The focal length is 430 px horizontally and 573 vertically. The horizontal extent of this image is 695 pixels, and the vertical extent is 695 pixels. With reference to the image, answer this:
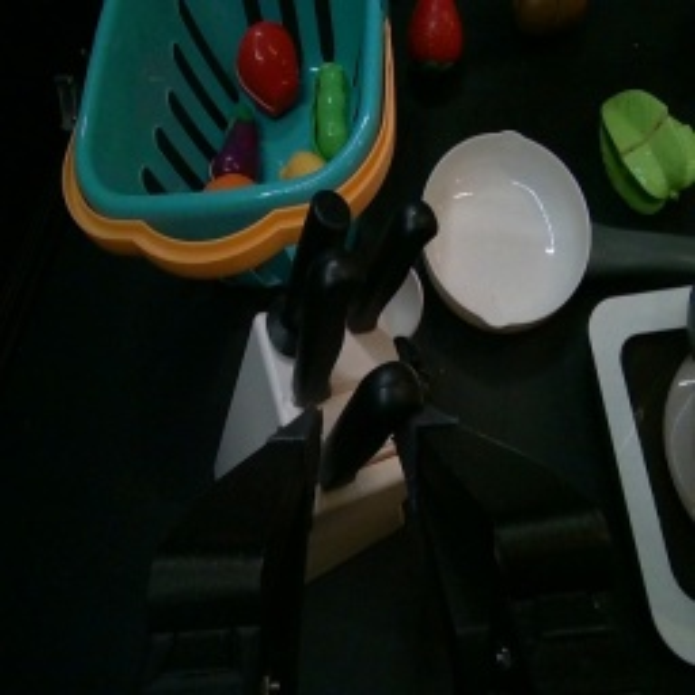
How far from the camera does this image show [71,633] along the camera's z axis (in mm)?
280

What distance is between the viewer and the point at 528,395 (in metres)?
0.267

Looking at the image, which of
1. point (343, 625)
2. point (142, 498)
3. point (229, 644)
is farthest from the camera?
point (142, 498)

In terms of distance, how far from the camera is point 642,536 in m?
0.212

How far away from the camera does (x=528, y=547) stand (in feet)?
0.234

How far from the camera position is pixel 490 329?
10.22 inches

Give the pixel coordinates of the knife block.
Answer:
[357,514]

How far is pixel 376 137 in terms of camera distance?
0.204m

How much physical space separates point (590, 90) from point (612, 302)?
0.156 m

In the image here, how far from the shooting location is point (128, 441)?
12.28 inches

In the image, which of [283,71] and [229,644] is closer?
[229,644]

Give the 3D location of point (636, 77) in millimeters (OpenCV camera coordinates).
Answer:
(220, -156, 322)

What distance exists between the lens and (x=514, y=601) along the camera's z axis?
7.1cm

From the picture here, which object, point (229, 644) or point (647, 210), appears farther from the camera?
point (647, 210)

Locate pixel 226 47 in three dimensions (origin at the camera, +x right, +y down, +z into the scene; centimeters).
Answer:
(-10.4, -19.4, 36.1)

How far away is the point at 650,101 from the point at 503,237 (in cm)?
11.1

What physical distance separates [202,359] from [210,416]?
3.5cm

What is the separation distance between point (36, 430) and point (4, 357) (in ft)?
0.213
